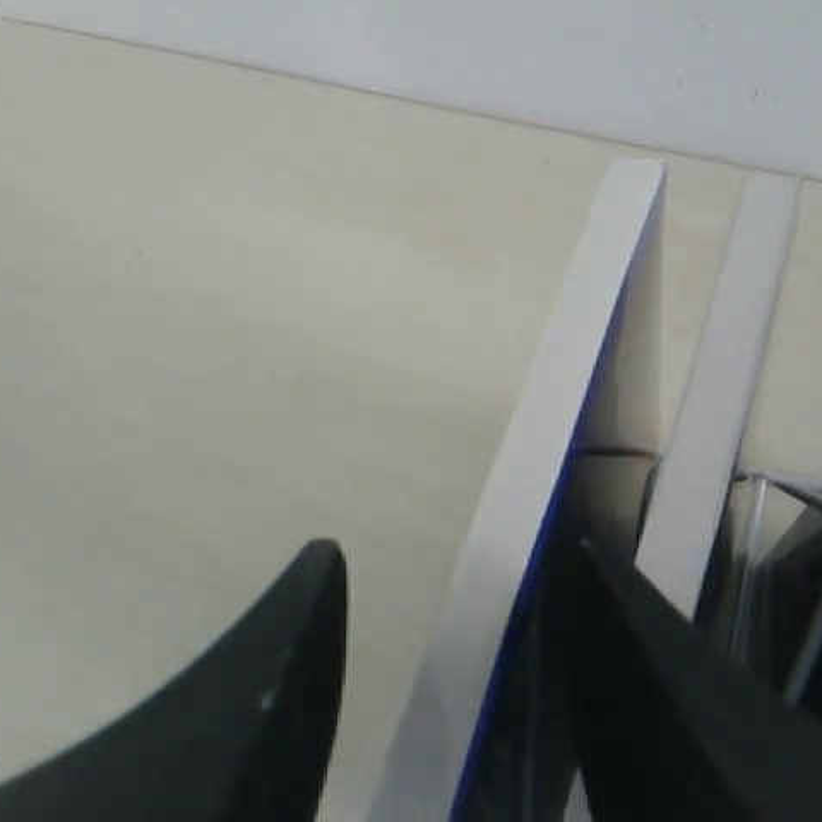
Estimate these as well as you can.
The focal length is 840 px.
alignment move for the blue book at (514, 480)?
Right by 0.010 m and up by 0.005 m

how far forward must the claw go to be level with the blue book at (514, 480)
Approx. 0.027 m

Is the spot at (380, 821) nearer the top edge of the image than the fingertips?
No

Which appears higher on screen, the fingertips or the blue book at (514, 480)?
The blue book at (514, 480)

